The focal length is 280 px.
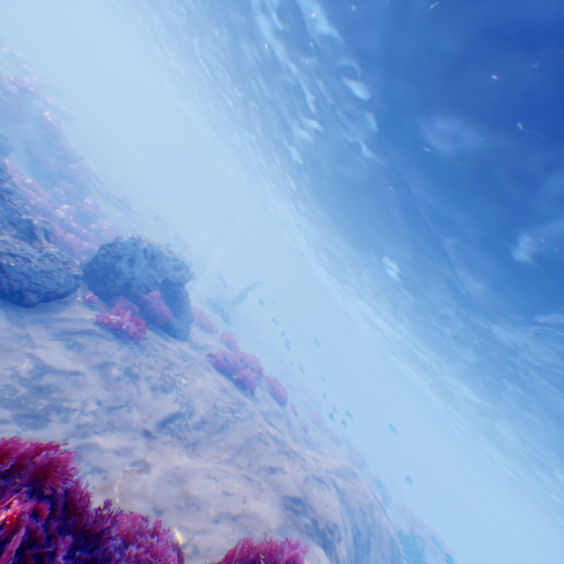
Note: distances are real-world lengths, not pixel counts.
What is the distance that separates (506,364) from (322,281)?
36.5 metres

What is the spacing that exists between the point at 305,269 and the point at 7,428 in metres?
57.5

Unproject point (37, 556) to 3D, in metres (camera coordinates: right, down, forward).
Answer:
(-1.72, 1.93, 1.99)

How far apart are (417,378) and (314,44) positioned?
133 ft

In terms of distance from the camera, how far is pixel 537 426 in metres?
18.2

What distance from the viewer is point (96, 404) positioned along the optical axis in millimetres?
5824

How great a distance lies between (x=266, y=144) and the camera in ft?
84.1

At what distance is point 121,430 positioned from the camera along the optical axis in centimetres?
569

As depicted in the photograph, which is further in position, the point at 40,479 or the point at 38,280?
the point at 38,280

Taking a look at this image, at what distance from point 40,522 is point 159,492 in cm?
317

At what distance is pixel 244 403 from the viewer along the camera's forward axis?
9.80 metres

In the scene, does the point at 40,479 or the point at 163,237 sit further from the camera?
the point at 163,237

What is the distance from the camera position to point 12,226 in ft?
23.2

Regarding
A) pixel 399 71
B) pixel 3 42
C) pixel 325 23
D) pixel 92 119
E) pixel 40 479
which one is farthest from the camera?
pixel 92 119

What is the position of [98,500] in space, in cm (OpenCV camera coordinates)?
(-259, 308, 397)

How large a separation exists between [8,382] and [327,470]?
8456 millimetres

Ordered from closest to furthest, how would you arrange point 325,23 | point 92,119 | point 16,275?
point 16,275
point 325,23
point 92,119

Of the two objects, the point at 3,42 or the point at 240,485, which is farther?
the point at 3,42

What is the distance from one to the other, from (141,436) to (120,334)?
3163 millimetres

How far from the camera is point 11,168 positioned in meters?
11.2

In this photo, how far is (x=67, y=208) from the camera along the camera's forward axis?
49.8ft

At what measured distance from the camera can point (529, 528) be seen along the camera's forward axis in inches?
1800

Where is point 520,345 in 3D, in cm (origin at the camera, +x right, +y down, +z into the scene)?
(1158, 306, 1370)
